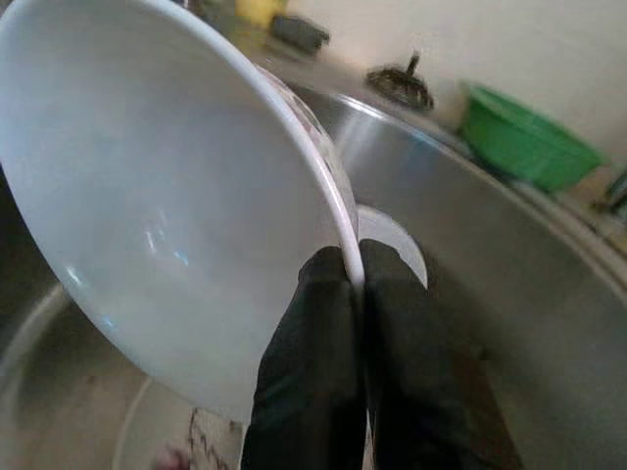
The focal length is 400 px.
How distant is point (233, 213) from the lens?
14.9 centimetres

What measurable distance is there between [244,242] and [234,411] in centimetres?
6.2

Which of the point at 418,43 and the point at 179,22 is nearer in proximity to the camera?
the point at 179,22

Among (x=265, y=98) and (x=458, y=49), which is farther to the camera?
(x=458, y=49)

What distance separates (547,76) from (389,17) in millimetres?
167

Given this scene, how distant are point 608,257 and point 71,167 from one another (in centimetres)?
33.3

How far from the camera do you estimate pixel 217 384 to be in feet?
0.492

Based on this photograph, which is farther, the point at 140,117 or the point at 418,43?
the point at 418,43

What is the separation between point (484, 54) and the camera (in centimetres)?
39.3

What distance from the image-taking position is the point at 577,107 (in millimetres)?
397

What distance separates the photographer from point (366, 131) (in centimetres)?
35.6

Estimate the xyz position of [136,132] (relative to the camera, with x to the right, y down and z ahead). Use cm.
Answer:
(-6.2, -3.5, 13.9)

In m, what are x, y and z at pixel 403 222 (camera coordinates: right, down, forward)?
(0.084, -0.008, 0.375)

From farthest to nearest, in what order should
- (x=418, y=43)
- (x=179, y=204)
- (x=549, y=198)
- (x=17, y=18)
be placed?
(x=418, y=43)
(x=549, y=198)
(x=179, y=204)
(x=17, y=18)

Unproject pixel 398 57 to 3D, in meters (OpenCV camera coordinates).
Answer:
(0.087, -0.180, 0.409)

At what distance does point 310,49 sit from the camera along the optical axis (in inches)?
15.31

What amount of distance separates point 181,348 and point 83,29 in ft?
0.376

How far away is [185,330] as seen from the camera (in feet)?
0.529

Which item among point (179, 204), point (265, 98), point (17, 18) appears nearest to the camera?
point (265, 98)

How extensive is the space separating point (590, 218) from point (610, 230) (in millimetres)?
18

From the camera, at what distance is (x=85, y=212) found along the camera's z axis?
0.510 ft

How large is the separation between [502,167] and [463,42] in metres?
0.146

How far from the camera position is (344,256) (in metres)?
0.078
